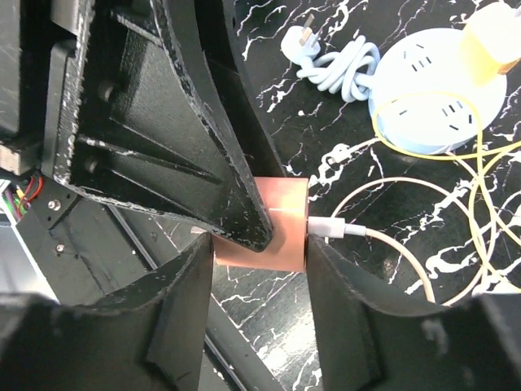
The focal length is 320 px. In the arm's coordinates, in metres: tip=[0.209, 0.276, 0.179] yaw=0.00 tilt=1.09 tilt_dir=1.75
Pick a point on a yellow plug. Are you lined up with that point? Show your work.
Yellow plug: pixel (491, 50)
Going straight down, the gripper lands at: (259, 240)
Offset right in the picture ≈ 0.134 m
Offset up in the picture ≈ 0.128 m
Picture right, in the arm's axes = (cos(yaw), sin(yaw)) = (cos(0.00), sin(0.00)) = (1.000, 0.000)
Picture up, in the arm's axes = (-sin(yaw), cos(yaw)) = (0.000, 1.000)
Move = offset right × picture right + offset up × picture up = 0.134 × (1.000, 0.000) + 0.128 × (0.000, 1.000) = (0.134, 0.128) m
Target = tip + move = (0.209, 0.276) + (0.134, 0.128) = (0.343, 0.404) m
Distance to move = √(0.134² + 0.128²) = 0.185 m
Lined up (within 0.02 m)? 0.185 ≥ 0.02, so no
